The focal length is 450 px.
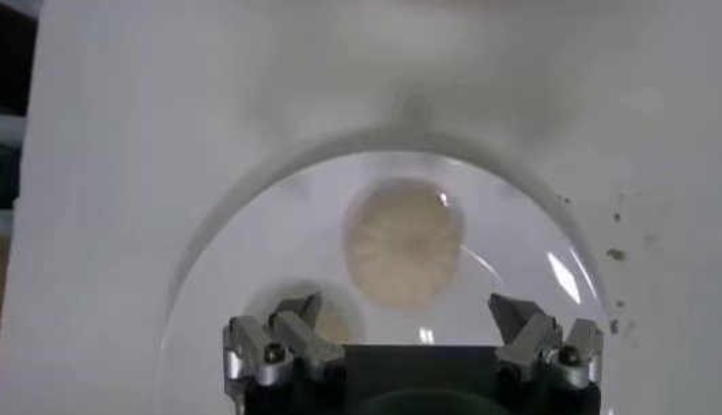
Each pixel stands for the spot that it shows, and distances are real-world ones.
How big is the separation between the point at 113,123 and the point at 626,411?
1.437 feet

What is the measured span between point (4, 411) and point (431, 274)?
0.989ft

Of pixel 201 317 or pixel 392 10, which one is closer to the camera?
pixel 201 317

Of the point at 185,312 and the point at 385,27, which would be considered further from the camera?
the point at 385,27

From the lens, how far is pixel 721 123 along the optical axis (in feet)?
1.138

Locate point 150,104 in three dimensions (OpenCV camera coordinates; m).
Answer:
(-0.152, -0.075, 0.328)

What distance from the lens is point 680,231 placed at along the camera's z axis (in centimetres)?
34.1

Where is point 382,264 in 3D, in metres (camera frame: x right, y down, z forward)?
(0.016, 0.041, 0.322)

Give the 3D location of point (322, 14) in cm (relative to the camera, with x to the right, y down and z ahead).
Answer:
(-2.9, -14.7, 33.7)

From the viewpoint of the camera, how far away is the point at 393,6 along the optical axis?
1.113ft

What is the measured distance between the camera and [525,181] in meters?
0.337

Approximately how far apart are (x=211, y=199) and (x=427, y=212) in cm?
15.6

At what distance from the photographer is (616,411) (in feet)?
1.085

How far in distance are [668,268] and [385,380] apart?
304 mm

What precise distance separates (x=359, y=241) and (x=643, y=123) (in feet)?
0.815

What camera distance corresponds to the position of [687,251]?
34.1cm

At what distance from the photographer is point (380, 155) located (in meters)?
0.306

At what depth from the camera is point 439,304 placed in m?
0.326

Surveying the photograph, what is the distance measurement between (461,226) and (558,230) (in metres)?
0.070

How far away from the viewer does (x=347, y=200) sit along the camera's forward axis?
0.314 metres

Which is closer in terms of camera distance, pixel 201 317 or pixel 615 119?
pixel 201 317
